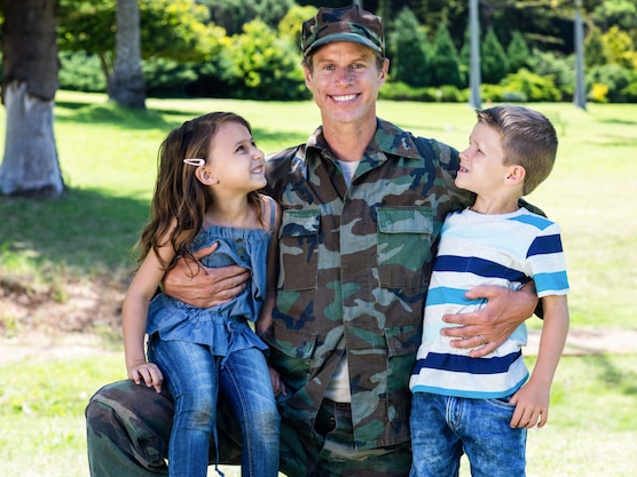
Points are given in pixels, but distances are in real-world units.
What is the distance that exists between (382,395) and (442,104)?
1427 inches

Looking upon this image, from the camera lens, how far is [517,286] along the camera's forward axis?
3352 mm

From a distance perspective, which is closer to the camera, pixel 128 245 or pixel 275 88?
pixel 128 245

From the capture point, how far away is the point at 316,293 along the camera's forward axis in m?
3.55

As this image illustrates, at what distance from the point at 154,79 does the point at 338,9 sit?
108 feet

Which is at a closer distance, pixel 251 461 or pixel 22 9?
pixel 251 461

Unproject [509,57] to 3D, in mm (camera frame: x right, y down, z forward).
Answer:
(8756, -8310, 46113)

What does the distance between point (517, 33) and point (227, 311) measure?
45.4 m

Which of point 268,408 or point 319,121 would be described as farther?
point 319,121

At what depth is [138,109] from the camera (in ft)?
71.7

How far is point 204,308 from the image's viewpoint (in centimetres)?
351

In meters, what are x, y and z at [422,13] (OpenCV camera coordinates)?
(5.00, -10.90, 48.45)

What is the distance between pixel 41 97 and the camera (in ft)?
40.7

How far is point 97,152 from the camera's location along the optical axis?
17512mm

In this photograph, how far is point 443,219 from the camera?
3.62m

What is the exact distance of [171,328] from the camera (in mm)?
3476

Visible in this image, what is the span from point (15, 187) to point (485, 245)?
34.4 feet

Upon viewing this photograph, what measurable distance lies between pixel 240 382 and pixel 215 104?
2855 centimetres

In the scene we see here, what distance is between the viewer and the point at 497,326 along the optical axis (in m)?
3.26

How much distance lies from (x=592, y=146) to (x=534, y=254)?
22.0 meters

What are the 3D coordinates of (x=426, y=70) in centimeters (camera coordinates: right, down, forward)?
(469, -730, 4351)

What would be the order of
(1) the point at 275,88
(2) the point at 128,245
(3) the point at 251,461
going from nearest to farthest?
(3) the point at 251,461, (2) the point at 128,245, (1) the point at 275,88

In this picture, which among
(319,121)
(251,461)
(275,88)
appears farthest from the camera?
(275,88)
